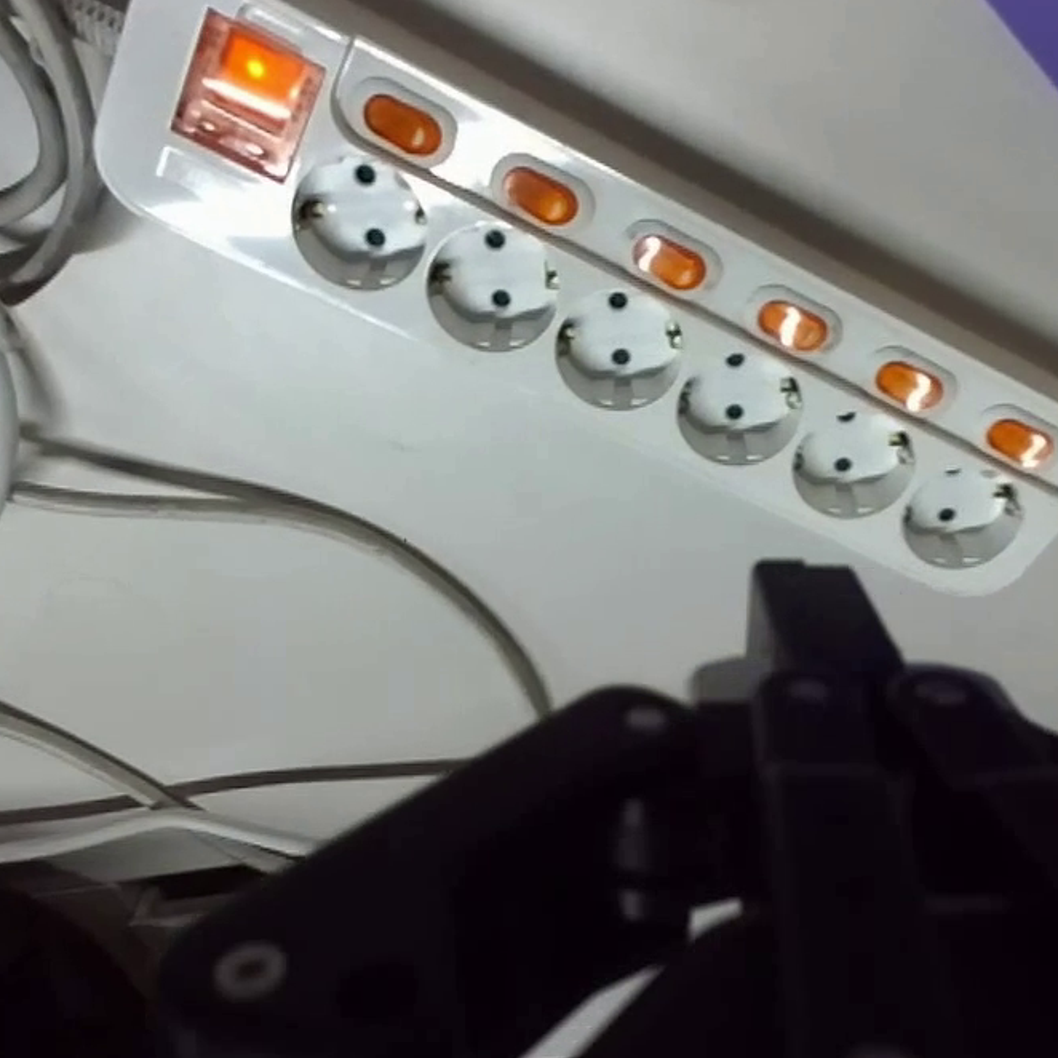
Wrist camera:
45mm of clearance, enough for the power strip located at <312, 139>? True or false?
false
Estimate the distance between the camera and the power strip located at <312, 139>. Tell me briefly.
Depth: 322mm.
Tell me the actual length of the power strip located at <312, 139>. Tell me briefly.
Roughly 315mm at its longest.
